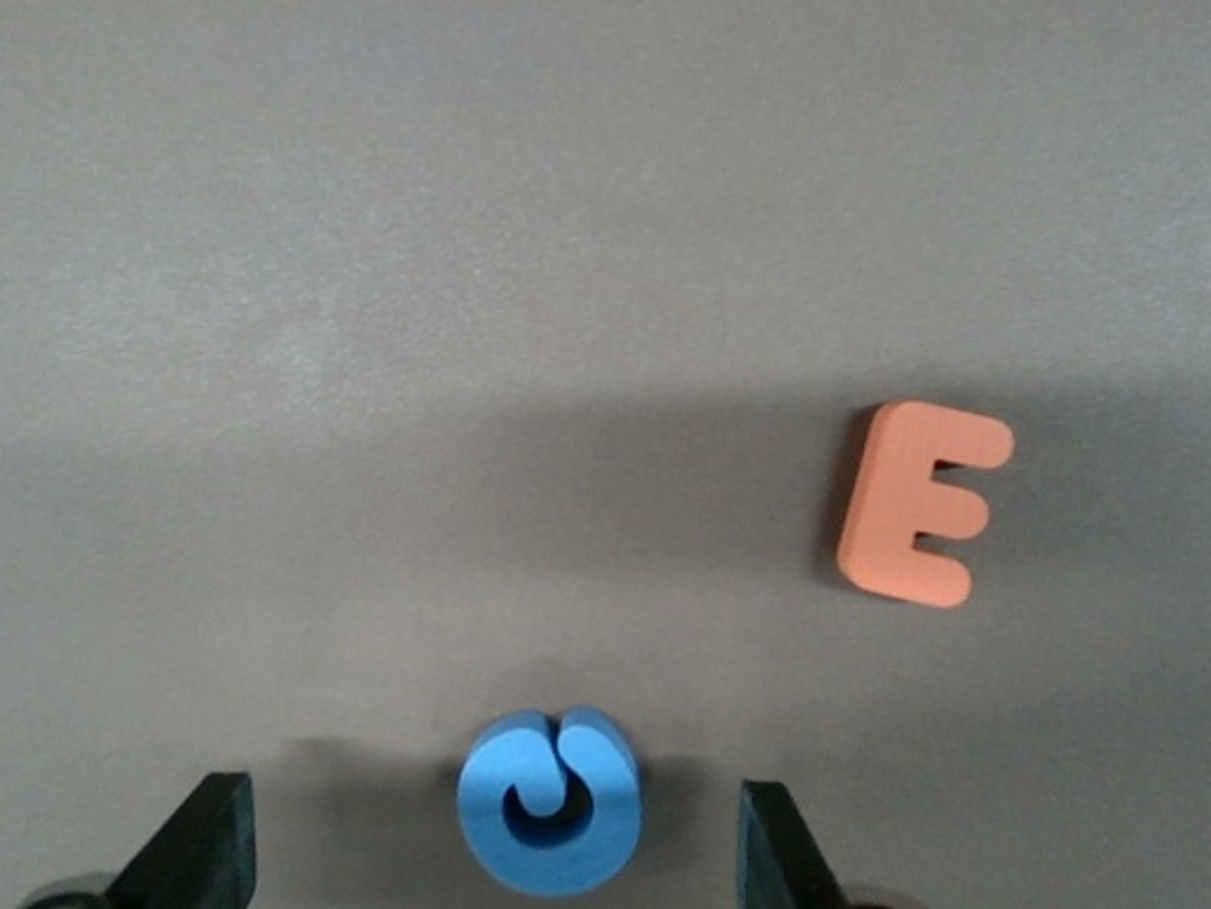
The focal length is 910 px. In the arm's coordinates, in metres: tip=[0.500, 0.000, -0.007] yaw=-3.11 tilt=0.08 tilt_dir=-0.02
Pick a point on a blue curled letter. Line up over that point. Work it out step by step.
Blue curled letter: at (551, 800)
Spot straight below the gripper: (496, 831)
Offset right in the image: about 0.010 m
Offset up in the image: about 0.010 m
Image right, in the arm's axes = (cos(yaw), sin(yaw)) = (cos(-3.11), sin(-3.11)) = (-1.000, -0.032)
Image up, in the arm's axes = (-sin(yaw), cos(yaw)) = (0.032, -1.000)
Move = offset right * image right + offset up * image up = 0.010 * (-1.000, -0.032) + 0.010 * (0.032, -1.000) = (-0.010, -0.010) m
Target = tip + move = (0.500, 0.000) + (-0.010, -0.010) = (0.490, -0.010) m
Distance to move = sqrt((-0.010)^2 + (-0.010)^2) = 0.014 m
Already lined up (within 0.02 m)? 0.014 < 0.02, so yes
